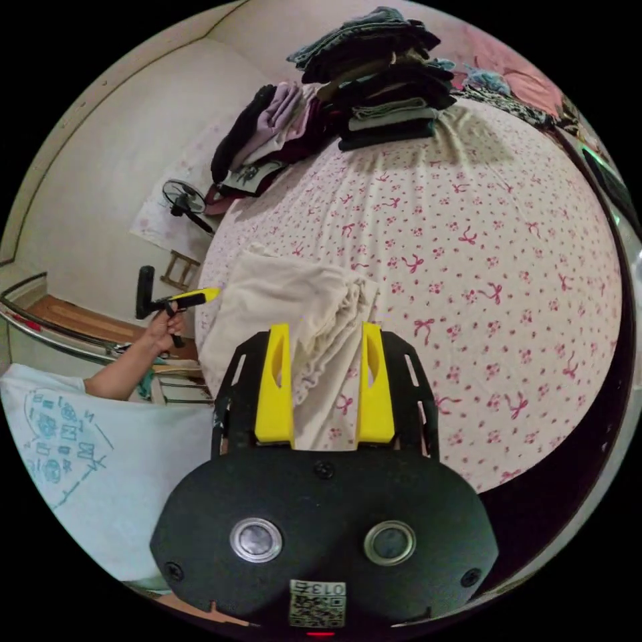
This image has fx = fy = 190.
Tell me the distance from the viewpoint to the spot at pixel (397, 313). [cm] Format: JSON
Answer: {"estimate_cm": 21.0}
Range to the spot at pixel (245, 217) in cm? Format: JSON
Answer: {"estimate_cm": 55.3}
Of the two, the spot at pixel (304, 180) and the spot at pixel (384, 293), which is closest to the camera? Format: JSON
Answer: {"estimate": "spot at pixel (384, 293)"}
please estimate depth for the spot at pixel (267, 180)
[cm] Format: JSON
Answer: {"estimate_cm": 49.5}
What's the distance to the spot at pixel (422, 324) from the camera position in cm? Format: JSON
Answer: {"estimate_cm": 19.1}
How far from the camera would you say the spot at pixel (316, 406) is in cm? Format: JSON
Answer: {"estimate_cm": 22.4}
The spot at pixel (384, 293) from the spot at pixel (267, 180), distance in cm? Format: JSON
Answer: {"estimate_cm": 57.7}
